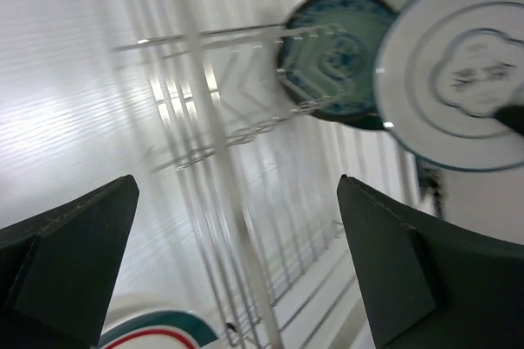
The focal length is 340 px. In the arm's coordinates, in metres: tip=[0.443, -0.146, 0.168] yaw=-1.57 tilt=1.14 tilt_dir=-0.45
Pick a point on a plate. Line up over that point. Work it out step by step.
Plate: at (450, 61)
Going straight down, the gripper lands at: (103, 179)
Gap right in the image ≈ 0.268 m
Gap up in the image ≈ 0.111 m
Image right, in the arm's axes = (cos(yaw), sin(yaw)) = (cos(-1.57), sin(-1.57)) = (0.001, -1.000)
Image up, in the arm's axes = (-sin(yaw), cos(yaw)) = (1.000, 0.001)
Move = gap right × image right + gap up × image up = 0.268 × (0.001, -1.000) + 0.111 × (1.000, 0.001) = (0.111, -0.268) m
Goal = tip + move = (0.443, -0.146) + (0.111, -0.268) = (0.554, -0.414) m
Distance to move = √(0.111² + (-0.268)²) = 0.290 m
Lined up before the move (within 0.02 m)? 0.290 ≥ 0.02, so no
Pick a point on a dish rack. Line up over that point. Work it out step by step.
Dish rack: at (260, 166)
Going straight down, the gripper lands at: (103, 179)
Gap right in the image ≈ 0.187 m
Gap up in the image ≈ 0.011 m
Image right, in the arm's axes = (cos(yaw), sin(yaw)) = (cos(-1.57), sin(-1.57)) = (0.001, -1.000)
Image up, in the arm's axes = (-sin(yaw), cos(yaw)) = (1.000, 0.001)
Move = gap right × image right + gap up × image up = 0.187 × (0.001, -1.000) + 0.011 × (1.000, 0.001) = (0.011, -0.187) m
Goal = tip + move = (0.443, -0.146) + (0.011, -0.187) = (0.454, -0.333) m
Distance to move = √(0.011² + (-0.187)²) = 0.187 m
Lined up before the move (within 0.02 m)? 0.187 ≥ 0.02, so no
